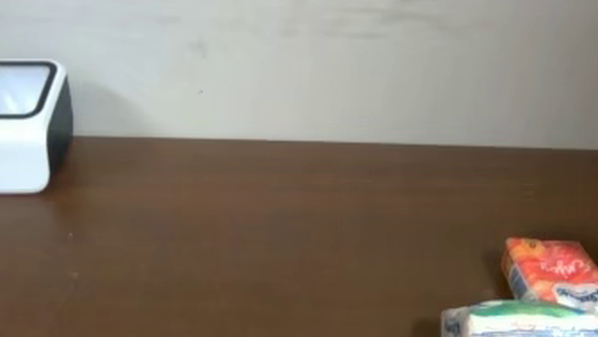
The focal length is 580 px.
What's the range from the camera to the point at [388, 216]?
Answer: About 50 cm
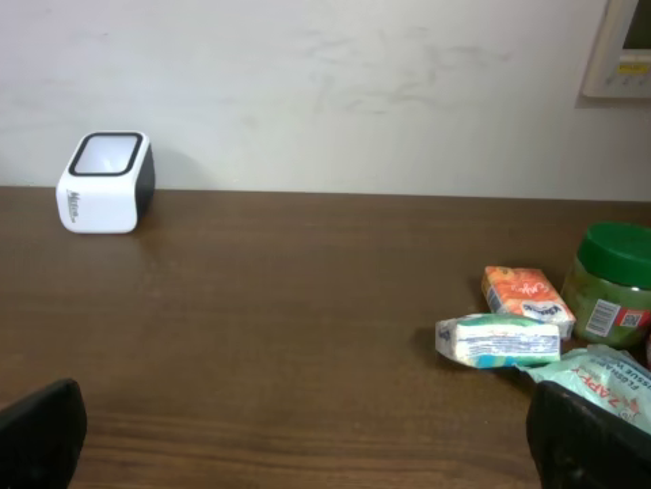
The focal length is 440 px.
What's the range from the camera to the point at [296, 375]?
Answer: About 33 cm
